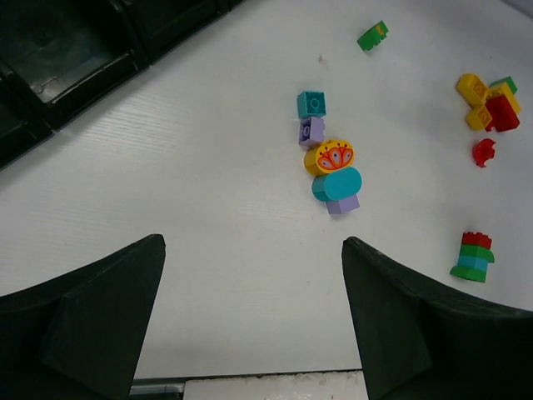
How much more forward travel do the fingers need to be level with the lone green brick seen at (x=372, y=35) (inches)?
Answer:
16.1 in
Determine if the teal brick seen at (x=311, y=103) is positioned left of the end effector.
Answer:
Nope
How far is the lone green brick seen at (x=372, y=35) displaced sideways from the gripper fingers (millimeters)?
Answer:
163 mm to the right
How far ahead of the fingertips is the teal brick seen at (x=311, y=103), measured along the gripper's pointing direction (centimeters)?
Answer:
30.4 cm
